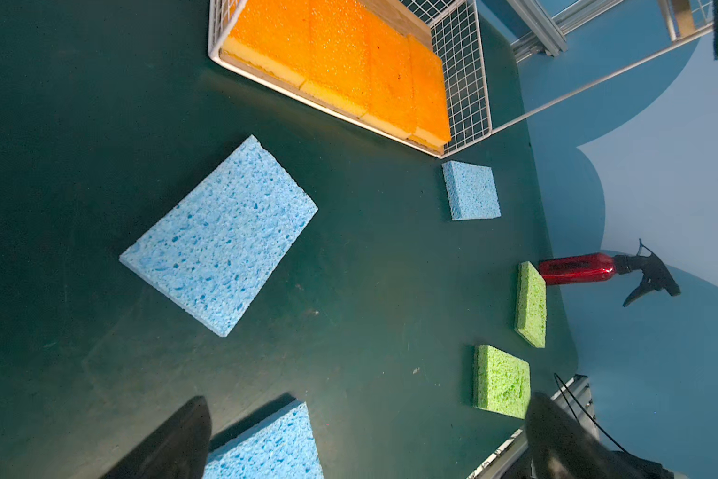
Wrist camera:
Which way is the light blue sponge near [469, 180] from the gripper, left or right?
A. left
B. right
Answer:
B
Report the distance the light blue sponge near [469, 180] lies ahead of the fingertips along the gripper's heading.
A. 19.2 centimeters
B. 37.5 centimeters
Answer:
B
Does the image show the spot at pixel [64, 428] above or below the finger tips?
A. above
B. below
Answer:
B
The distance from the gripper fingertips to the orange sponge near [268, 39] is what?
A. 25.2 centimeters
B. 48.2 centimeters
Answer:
A
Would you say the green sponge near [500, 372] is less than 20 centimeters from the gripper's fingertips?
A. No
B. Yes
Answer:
A
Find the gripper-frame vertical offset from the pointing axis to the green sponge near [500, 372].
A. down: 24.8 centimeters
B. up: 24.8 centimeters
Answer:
A
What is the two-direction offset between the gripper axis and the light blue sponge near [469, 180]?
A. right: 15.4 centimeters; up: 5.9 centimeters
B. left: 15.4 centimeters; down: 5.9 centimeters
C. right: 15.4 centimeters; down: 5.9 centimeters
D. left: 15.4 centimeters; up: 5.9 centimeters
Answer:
C
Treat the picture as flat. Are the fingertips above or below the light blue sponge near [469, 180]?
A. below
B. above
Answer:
A
